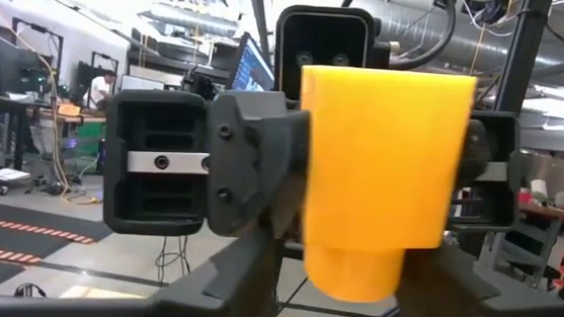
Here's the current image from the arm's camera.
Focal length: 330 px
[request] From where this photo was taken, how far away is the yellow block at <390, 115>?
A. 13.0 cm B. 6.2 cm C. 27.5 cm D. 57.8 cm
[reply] B.
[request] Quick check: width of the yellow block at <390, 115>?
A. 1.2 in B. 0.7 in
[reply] A.
